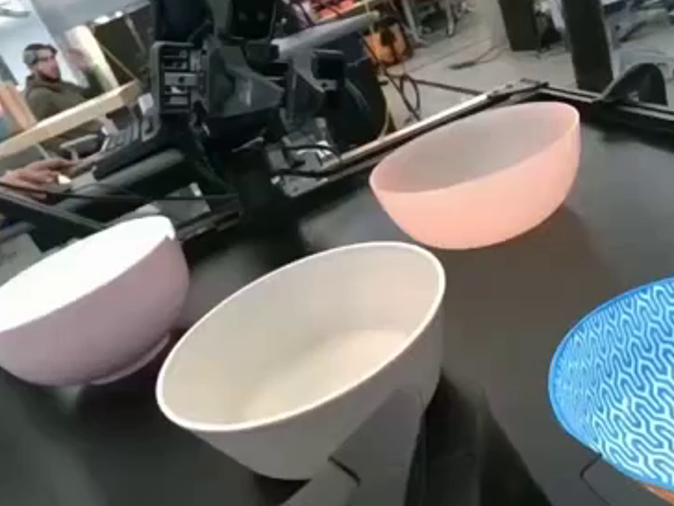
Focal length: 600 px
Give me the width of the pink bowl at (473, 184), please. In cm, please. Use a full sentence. The real-world width of the pink bowl at (473, 184) is close to 15.5 cm.
